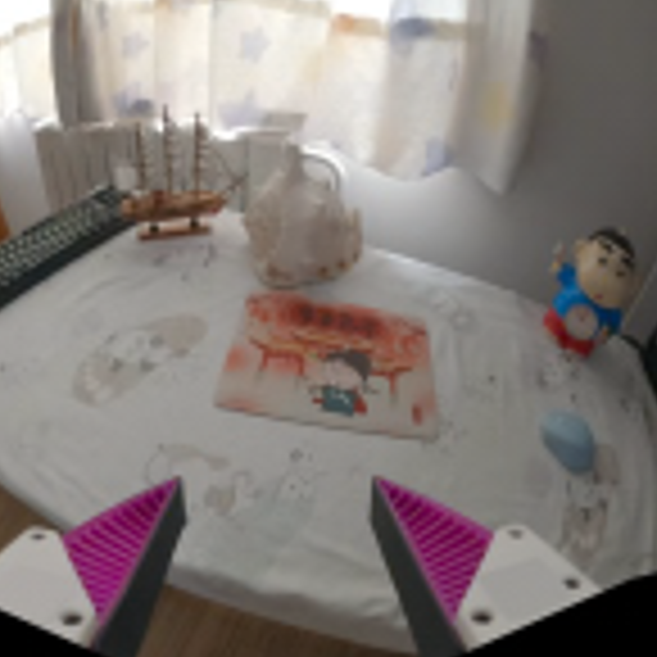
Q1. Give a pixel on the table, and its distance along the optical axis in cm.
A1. <92, 396>, 39.2 centimeters

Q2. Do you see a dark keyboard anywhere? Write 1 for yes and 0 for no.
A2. 1

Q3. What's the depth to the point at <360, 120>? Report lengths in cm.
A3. Estimated at 68.9 centimeters.

